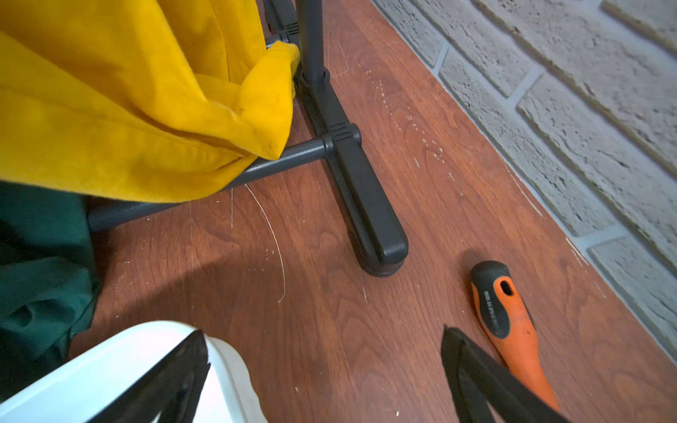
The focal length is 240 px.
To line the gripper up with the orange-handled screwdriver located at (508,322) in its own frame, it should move 12.6 cm to the right and 5.3 cm down.
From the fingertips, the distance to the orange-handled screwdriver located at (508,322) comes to 14.6 cm.
